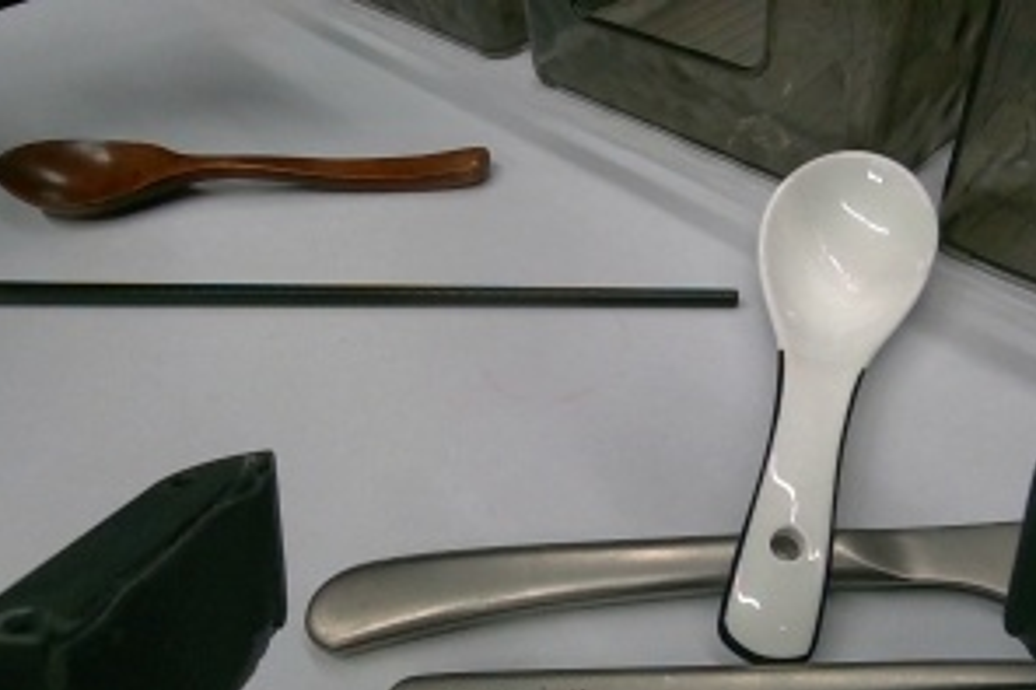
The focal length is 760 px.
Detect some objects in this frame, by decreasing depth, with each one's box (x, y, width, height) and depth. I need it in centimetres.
transparent plastic bin: [528, 0, 462, 175], 20.9 cm
white ceramic spoon: [721, 151, 217, 511], 18.8 cm

